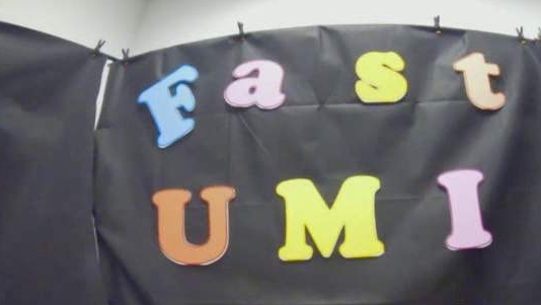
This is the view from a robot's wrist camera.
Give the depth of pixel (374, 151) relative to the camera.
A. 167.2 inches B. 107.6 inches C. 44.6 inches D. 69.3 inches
C
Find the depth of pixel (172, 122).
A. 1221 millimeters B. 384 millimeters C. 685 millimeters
A
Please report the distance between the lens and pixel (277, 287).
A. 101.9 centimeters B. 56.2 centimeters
A
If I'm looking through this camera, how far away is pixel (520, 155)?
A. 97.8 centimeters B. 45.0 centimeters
A
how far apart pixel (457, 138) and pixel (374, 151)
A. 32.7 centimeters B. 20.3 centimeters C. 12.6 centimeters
A
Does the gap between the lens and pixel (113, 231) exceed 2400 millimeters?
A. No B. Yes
A
